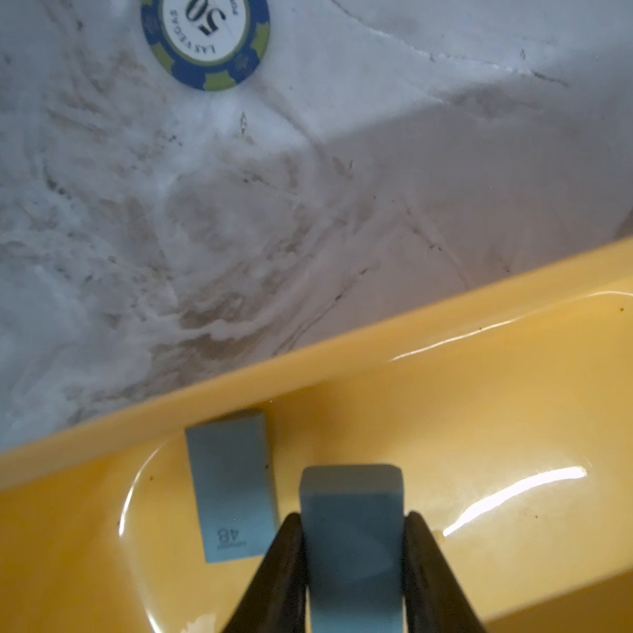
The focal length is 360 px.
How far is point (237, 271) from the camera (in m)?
0.120
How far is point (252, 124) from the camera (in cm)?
11.5
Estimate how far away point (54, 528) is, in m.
0.102
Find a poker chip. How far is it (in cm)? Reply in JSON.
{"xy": [205, 38], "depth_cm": 11.1}
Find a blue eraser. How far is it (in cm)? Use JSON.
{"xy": [349, 491], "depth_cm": 8.2}
